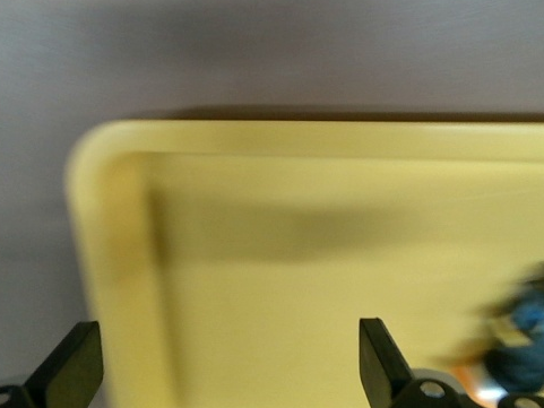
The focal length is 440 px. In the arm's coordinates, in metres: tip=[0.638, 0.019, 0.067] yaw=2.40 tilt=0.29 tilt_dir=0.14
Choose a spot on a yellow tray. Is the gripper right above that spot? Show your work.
Yellow tray: pixel (240, 242)
Where the gripper would land: (263, 235)
Error right in the image ≈ -0.012 m
Error up in the image ≈ -0.004 m
Image right, in the arm's axes = (cos(yaw), sin(yaw)) = (cos(2.40), sin(2.40)) = (-0.737, 0.675)
Image up, in the arm's axes = (-sin(yaw), cos(yaw)) = (-0.675, -0.737)
Move = error right × image right + error up × image up = -0.012 × (-0.737, 0.675) + (-0.004) × (-0.675, -0.737) = (0.012, -0.005) m
Target = tip + move = (0.638, 0.019) + (0.012, -0.005) = (0.650, 0.014) m
Length of the move = √(0.012² + (-0.005)²) = 0.013 m
Lined up (within 0.02 m)? 0.013 < 0.02, so yes
